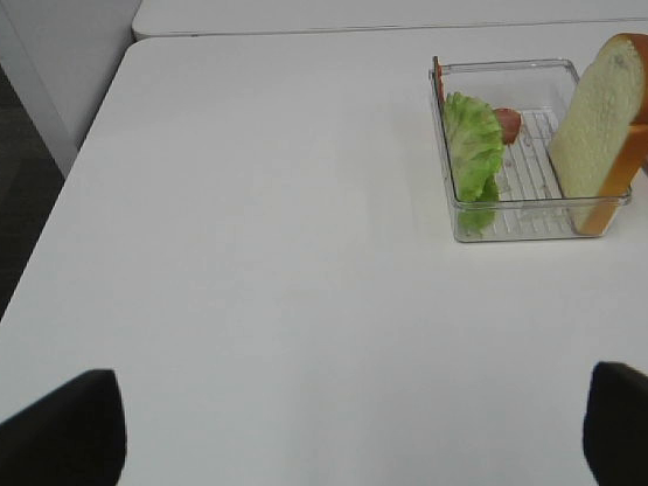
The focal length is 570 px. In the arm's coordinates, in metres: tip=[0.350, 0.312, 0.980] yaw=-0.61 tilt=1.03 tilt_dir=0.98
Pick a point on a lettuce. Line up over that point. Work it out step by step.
Lettuce: pixel (473, 145)
Spot straight below the gripper: below the image
Gap right in the image: about 0.092 m
Gap up in the image: about 0.297 m
Image right, in the arm's axes = (cos(yaw), sin(yaw)) = (cos(-0.61), sin(-0.61)) = (0.820, -0.573)
Image up, in the arm's axes = (-sin(yaw), cos(yaw)) = (0.573, 0.820)
Move = gap right * image right + gap up * image up = 0.092 * (0.820, -0.573) + 0.297 * (0.573, 0.820) = (0.246, 0.191) m
Goal = tip + move = (0.350, 0.312) + (0.246, 0.191) = (0.596, 0.503) m
Distance to move = sqrt(0.246^2 + 0.191^2) = 0.311 m
Lined up before moving (within 0.02 m)? 0.311 >= 0.02, so no
